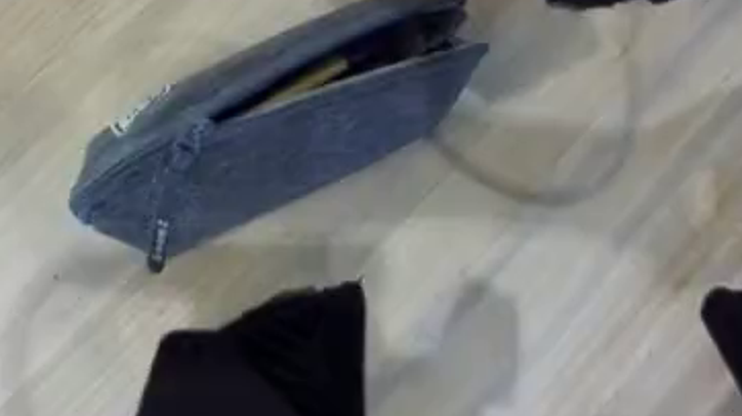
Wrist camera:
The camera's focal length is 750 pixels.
**Question:** Width of the bag at x=316, y=103 please. Use centimetres.
**Answer:** 8.4

**Question:** Find the depth of the bag at x=316, y=103. Use centimetres.
**Answer:** 35.9

**Question:** How long is it, the bag at x=316, y=103? Use centimetres.
**Answer:** 22.3

